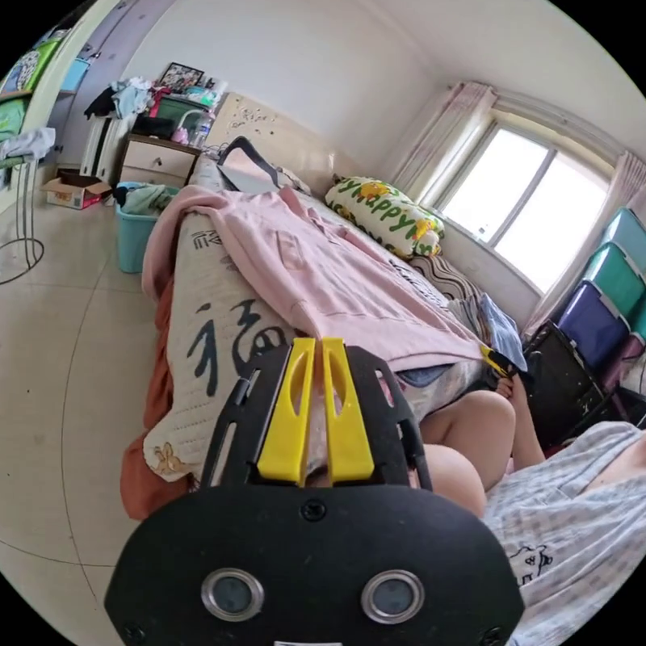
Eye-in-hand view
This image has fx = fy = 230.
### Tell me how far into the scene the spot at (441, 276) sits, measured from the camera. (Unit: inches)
60.5 in

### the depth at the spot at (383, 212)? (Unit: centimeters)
161.2 cm

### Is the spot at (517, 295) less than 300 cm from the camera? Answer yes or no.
Yes

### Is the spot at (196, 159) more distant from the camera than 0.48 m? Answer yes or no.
Yes

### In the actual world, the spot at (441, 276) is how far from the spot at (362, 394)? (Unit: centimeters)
172.8 cm

